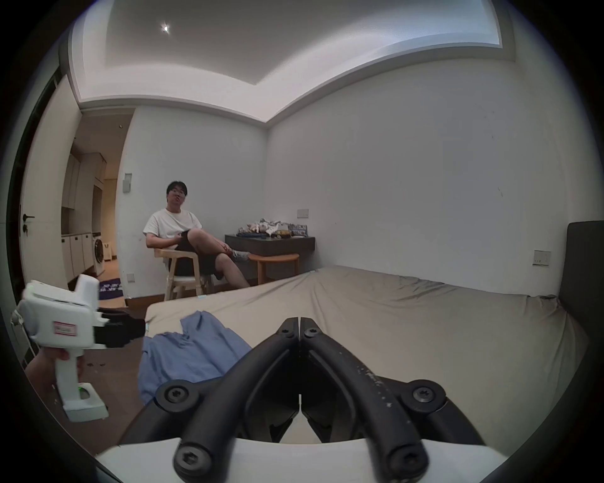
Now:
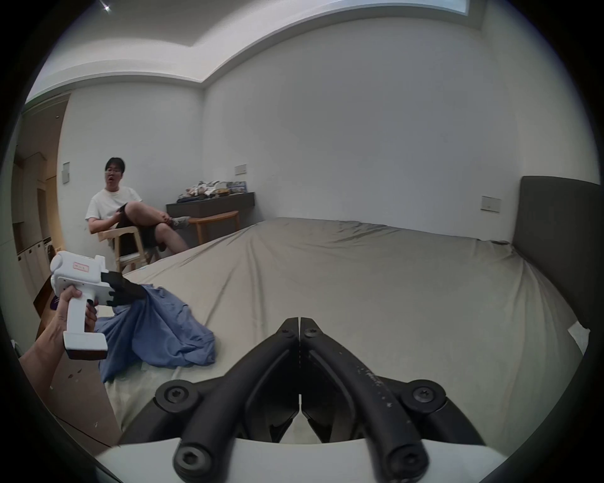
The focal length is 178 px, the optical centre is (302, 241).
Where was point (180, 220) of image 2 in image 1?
[239, 253]
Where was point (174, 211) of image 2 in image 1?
[233, 243]
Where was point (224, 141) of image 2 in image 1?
[287, 183]
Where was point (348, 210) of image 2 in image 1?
[408, 265]
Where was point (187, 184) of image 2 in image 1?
[248, 220]
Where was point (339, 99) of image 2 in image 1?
[403, 152]
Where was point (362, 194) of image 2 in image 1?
[423, 250]
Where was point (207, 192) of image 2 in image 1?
[268, 231]
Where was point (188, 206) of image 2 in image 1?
[249, 242]
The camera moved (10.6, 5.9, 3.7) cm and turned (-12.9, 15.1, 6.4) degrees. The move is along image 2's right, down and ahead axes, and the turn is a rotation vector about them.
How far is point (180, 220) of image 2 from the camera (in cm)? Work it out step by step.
Match in image 1: (239, 253)
Lens distortion: too large to triangulate
Depth by eye ≈ 132.1 cm
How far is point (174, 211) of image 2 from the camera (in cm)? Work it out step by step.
Match in image 1: (233, 243)
Lens distortion: too large to triangulate
Depth by eye ≈ 156.3 cm
